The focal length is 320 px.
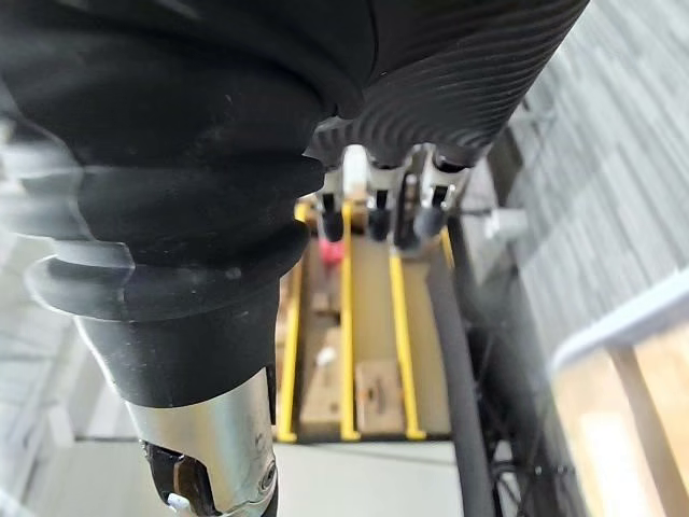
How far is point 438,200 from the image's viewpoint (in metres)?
0.16

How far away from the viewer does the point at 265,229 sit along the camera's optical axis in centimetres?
6.6

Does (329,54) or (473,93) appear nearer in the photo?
(329,54)

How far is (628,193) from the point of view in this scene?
0.94m

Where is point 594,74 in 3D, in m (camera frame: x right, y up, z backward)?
(0.828, 0.629, -1.027)

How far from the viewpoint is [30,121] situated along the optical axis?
0.04m

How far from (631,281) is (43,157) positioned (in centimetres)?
127.6

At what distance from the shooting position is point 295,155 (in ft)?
0.22

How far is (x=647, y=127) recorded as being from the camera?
85.2 centimetres

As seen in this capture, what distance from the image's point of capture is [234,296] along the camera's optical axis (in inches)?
2.53

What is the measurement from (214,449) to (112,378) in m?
0.03

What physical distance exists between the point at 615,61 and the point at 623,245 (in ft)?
1.76

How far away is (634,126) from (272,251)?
1245 millimetres

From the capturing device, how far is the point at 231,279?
0.06m

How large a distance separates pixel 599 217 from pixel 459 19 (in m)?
1.31

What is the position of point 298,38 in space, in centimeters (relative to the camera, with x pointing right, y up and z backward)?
(-0.5, 3.5, -4.9)

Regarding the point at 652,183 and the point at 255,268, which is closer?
the point at 255,268

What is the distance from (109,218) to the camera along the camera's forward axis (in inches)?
2.04

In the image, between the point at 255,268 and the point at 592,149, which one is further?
the point at 592,149

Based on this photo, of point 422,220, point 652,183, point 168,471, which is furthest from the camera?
point 652,183

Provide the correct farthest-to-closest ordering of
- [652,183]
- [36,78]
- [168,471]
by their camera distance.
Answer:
1. [652,183]
2. [168,471]
3. [36,78]

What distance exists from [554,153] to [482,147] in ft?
4.87

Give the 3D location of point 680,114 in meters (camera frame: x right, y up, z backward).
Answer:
(0.826, 0.377, -0.756)
